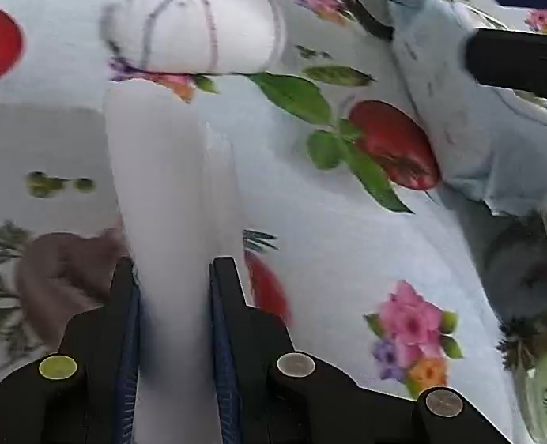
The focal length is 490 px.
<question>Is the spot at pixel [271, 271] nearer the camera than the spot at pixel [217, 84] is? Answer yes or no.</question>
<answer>Yes.</answer>
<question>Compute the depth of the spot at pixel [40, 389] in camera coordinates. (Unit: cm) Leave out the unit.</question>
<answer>6.9</answer>
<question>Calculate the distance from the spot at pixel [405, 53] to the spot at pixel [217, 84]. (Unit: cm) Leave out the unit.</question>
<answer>15.0</answer>
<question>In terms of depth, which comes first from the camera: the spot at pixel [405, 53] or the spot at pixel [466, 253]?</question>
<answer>spot at pixel [466, 253]</answer>
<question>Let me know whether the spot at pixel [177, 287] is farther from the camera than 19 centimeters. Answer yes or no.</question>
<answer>No.</answer>
